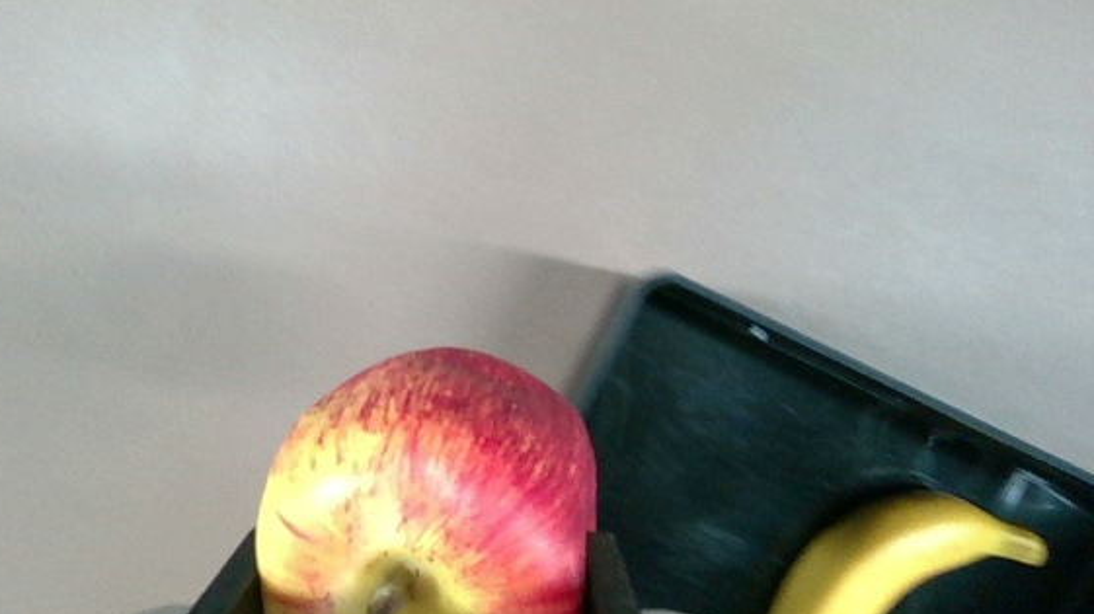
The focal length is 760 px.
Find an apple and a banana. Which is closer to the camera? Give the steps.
Apple: pixel (428, 509), depth: about 12.7 cm
Banana: pixel (909, 538), depth: about 37.6 cm
Compare the depths: 12.7 < 37.6
Answer: apple
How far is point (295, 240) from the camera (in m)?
0.417
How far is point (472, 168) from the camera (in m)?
0.405
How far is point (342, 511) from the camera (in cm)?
12.9
